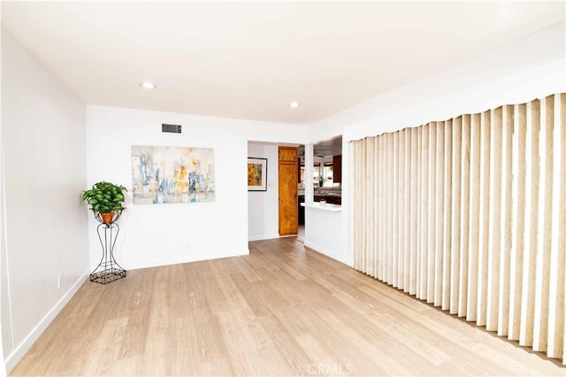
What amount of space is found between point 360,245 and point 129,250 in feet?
11.4

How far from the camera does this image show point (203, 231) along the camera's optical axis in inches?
171

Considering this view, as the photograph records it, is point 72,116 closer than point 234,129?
Yes

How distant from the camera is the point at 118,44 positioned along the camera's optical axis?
6.79ft

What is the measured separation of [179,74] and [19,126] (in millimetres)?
1372

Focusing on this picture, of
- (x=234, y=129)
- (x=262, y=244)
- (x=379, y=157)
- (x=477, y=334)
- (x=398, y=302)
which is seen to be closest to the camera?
(x=477, y=334)

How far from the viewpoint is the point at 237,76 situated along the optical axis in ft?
8.80

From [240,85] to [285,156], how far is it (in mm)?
3365

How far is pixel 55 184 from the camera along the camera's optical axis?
8.54 ft

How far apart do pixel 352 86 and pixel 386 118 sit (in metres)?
0.58

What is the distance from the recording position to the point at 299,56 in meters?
2.26

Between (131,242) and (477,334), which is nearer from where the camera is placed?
(477,334)

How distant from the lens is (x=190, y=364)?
1.83 metres

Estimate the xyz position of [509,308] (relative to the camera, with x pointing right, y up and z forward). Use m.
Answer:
(1.85, -0.98, 2.08)

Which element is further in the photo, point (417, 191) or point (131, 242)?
point (131, 242)

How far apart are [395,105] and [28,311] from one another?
162 inches

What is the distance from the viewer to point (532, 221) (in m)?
1.93

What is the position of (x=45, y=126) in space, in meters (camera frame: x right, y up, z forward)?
(-2.26, 0.59, 2.42)

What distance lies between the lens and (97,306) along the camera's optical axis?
8.87 feet

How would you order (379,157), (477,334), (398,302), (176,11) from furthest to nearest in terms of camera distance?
1. (379,157)
2. (398,302)
3. (477,334)
4. (176,11)

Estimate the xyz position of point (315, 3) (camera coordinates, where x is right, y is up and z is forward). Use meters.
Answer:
(0.20, 1.16, 1.60)

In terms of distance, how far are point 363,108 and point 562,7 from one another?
206 cm

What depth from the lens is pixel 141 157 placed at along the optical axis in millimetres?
3887
